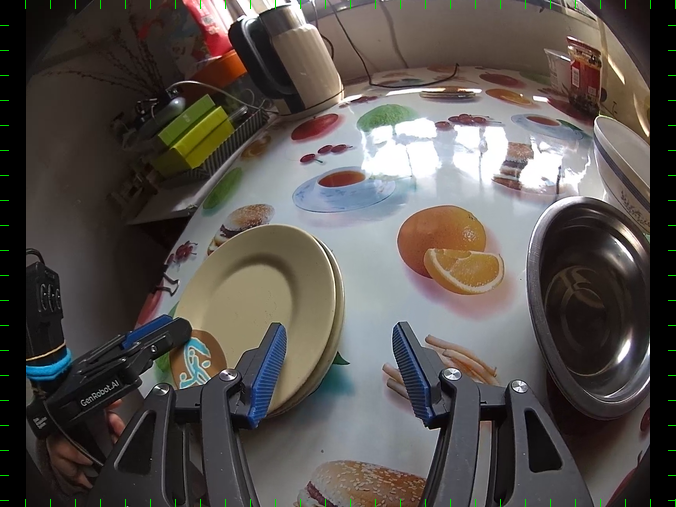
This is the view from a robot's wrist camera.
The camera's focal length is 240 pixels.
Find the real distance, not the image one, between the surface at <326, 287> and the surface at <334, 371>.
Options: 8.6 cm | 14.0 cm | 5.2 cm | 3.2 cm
5.2 cm
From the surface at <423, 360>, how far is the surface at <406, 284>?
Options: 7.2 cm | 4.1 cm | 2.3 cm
7.2 cm
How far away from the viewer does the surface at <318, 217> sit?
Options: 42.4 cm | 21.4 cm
21.4 cm
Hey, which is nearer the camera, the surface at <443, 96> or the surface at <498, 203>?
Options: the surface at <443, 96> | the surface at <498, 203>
the surface at <498, 203>
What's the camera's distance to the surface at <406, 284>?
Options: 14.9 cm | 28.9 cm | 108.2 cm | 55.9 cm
14.9 cm
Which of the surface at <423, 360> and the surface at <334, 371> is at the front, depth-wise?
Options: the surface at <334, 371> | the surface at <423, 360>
the surface at <423, 360>
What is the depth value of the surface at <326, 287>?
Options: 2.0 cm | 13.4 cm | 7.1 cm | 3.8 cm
13.4 cm
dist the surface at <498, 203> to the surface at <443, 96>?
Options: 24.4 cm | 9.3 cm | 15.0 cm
24.4 cm
